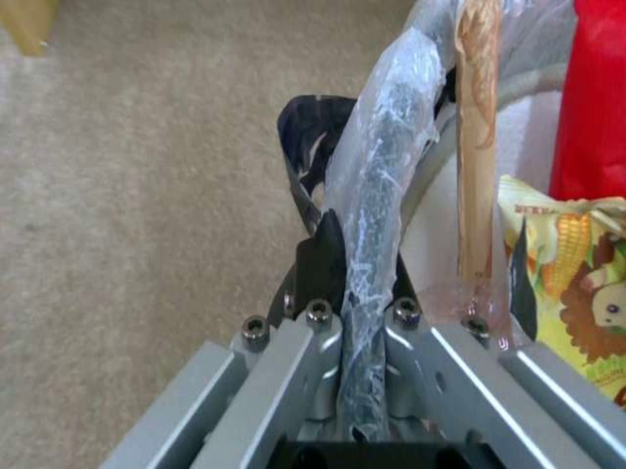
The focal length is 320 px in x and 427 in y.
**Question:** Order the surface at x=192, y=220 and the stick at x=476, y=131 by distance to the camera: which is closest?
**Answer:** the stick at x=476, y=131

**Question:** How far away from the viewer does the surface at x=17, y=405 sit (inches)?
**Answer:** about 14.0 inches

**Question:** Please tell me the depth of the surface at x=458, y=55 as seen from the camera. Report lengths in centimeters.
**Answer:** about 10.8 centimeters

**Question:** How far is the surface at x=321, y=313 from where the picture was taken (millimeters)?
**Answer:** about 93 millimeters

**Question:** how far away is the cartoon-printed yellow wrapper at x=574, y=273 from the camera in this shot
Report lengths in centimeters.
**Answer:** about 13.2 centimeters

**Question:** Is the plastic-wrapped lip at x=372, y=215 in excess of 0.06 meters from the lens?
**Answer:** yes

